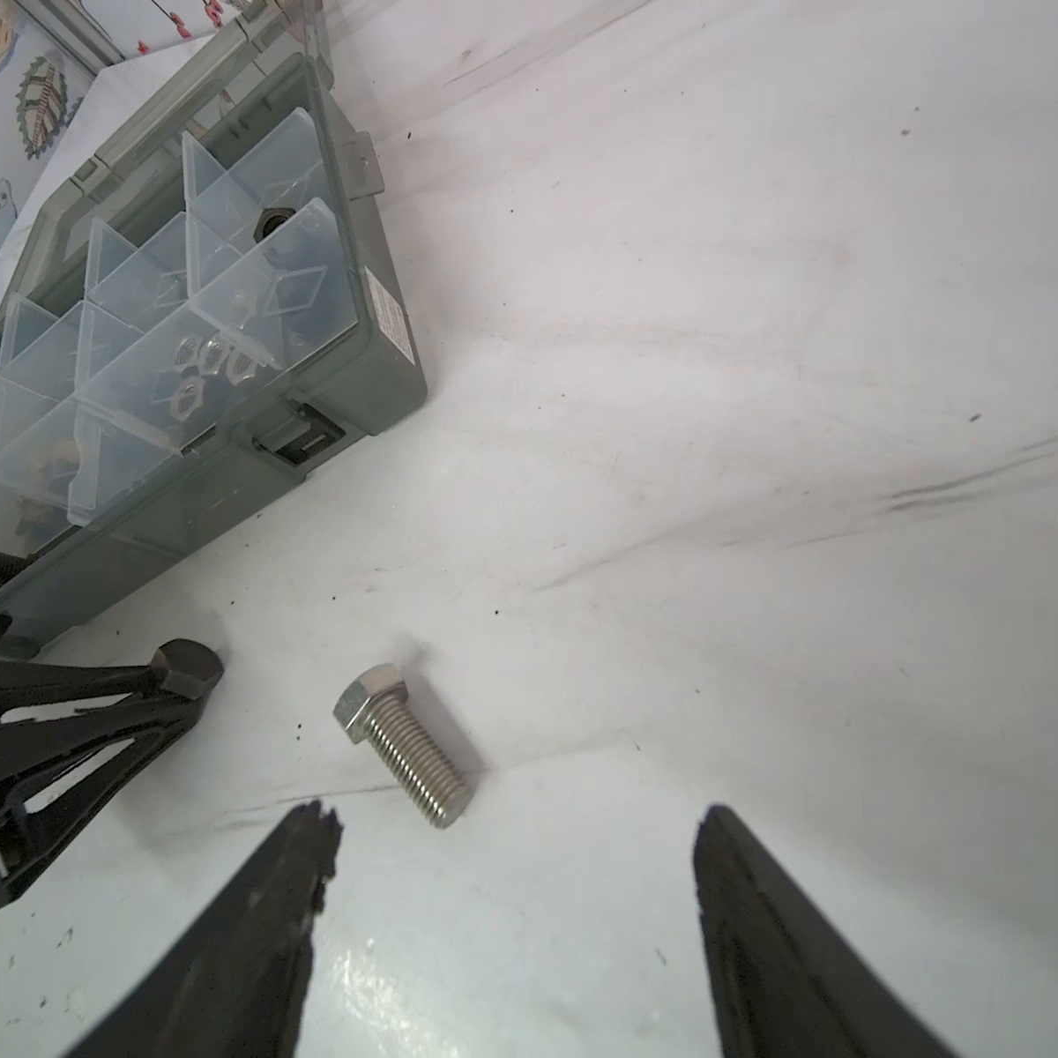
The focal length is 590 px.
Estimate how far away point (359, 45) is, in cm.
37.5
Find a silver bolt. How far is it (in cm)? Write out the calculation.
Location: (403, 756)
Edges: (356, 678), (450, 824)
Apparent size = sqrt((450 - 356)^2 + (824 - 678)^2) = 174 px
Actual size ≈ 5.1 cm
Distance = focal length * actual size / apparent size = 590 * 5.1 / 174 = 17.3 cm
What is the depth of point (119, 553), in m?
0.265
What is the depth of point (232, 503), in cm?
26.1
